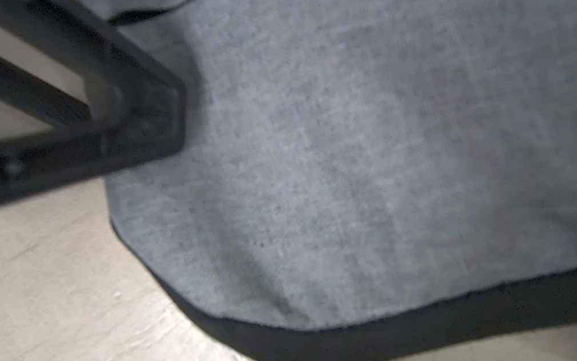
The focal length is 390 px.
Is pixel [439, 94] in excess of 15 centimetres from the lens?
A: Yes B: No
B: No
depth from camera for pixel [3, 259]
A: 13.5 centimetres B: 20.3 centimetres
A: 13.5 centimetres
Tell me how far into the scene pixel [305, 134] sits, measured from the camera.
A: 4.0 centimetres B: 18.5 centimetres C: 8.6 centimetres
C: 8.6 centimetres
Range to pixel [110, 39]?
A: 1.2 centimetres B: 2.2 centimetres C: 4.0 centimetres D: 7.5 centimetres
D: 7.5 centimetres
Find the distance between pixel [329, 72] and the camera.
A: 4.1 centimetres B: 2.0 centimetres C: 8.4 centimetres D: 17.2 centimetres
C: 8.4 centimetres
